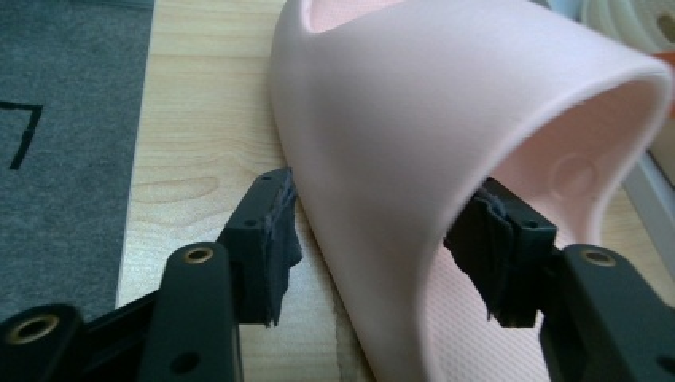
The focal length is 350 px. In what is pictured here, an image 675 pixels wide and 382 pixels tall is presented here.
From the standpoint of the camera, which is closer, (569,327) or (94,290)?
(569,327)

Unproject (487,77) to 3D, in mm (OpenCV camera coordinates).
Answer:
(36, -27, 82)

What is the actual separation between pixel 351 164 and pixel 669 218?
17.3 centimetres

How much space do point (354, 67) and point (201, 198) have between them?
72mm

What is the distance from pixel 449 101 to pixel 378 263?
4.8 centimetres

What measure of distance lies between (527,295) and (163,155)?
0.13 meters

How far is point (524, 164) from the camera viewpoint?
0.13 meters

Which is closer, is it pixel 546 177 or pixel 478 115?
pixel 478 115

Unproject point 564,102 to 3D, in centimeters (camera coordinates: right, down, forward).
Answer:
(4.7, -1.8, 7.1)

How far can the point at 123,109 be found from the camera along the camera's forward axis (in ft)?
2.68

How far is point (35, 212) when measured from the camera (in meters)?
0.68

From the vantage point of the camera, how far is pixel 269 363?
112mm

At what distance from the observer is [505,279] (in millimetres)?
76

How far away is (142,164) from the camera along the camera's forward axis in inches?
5.02

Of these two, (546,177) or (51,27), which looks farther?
(51,27)

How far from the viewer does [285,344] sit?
0.12 meters

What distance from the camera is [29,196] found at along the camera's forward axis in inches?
27.27
